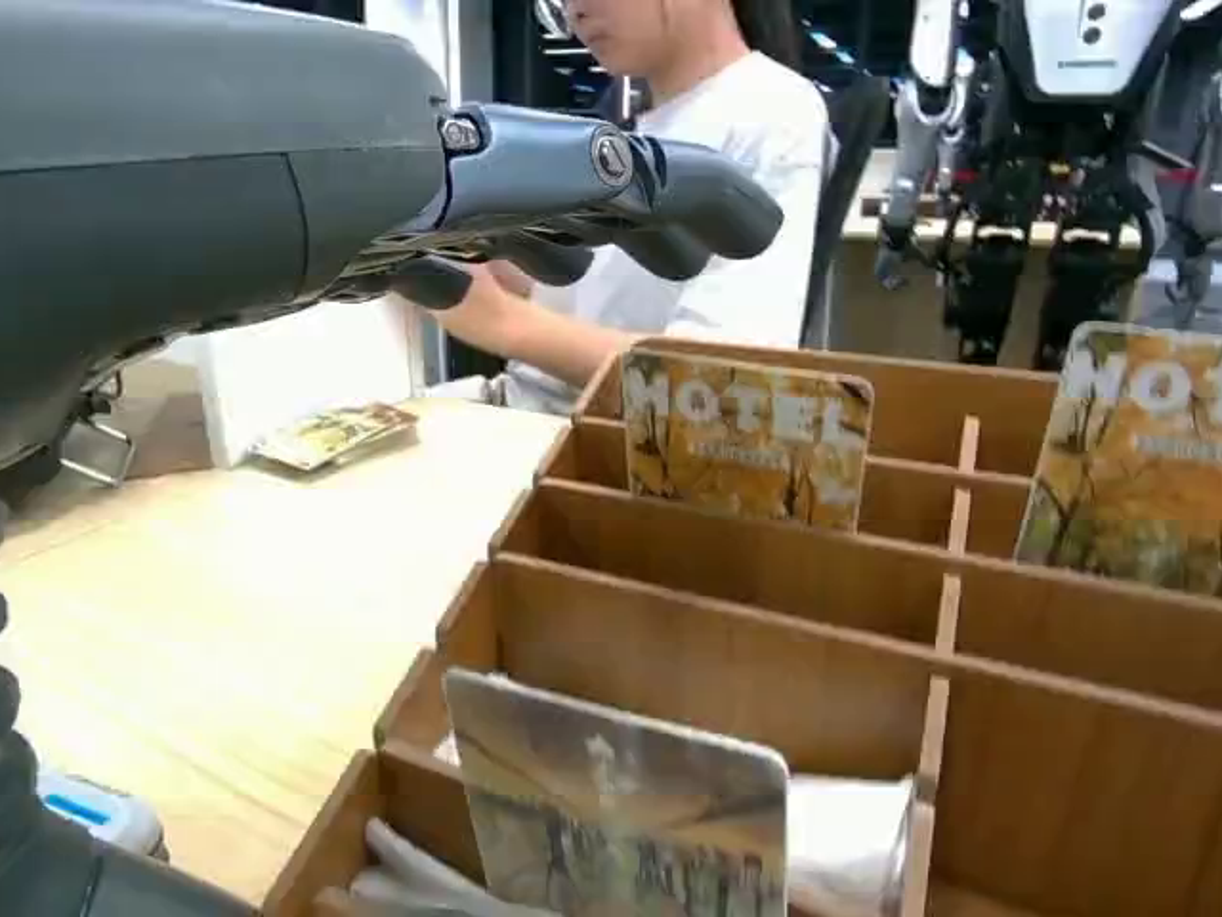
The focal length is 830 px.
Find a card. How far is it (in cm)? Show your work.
Location: (747, 430)
Edges: (627, 422), (866, 455)
Size in pixels = sqrt((866 - 627)^2 + (455 - 422)^2) = 241 px
Physical size ≈ 5.2 cm
Distance from the camera = focal length * physical size / size in pixels = 830 * 5.2 / 241 = 17.9 cm
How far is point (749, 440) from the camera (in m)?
0.179
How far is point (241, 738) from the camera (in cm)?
28.6
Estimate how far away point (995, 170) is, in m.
2.053
